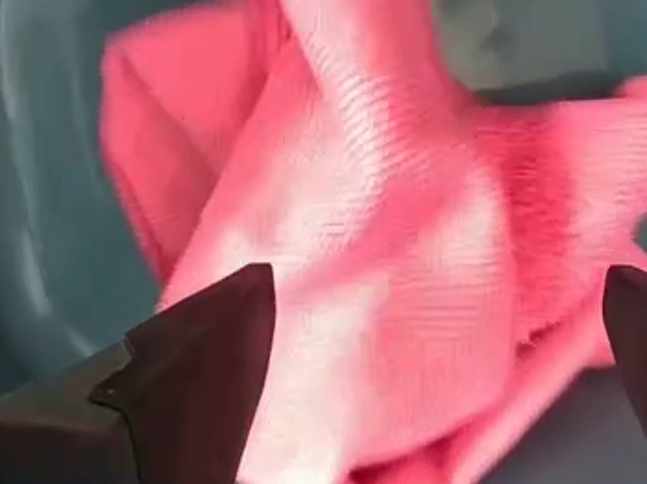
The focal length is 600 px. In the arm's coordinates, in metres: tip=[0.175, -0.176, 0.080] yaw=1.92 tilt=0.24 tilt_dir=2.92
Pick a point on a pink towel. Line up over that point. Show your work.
Pink towel: pixel (439, 211)
Where the gripper would land: (415, 249)
Offset right in the picture ≈ 0.006 m
Offset up in the picture ≈ 0.010 m
Picture right, in the arm's axes = (cos(yaw), sin(yaw)) = (cos(1.92), sin(1.92)) = (-0.342, 0.940)
Picture up, in the arm's axes = (-sin(yaw), cos(yaw)) = (-0.940, -0.342)
Move = offset right * picture right + offset up * picture up = 0.006 * (-0.342, 0.940) + 0.010 * (-0.940, -0.342) = (-0.011, 0.002) m
Goal = tip + move = (0.175, -0.176) + (-0.011, 0.002) = (0.164, -0.174) m
Length of the move = sqrt((-0.011)^2 + 0.002^2) = 0.011 m
Lined up before the move (within 0.02 m)? 0.011 < 0.02, so yes
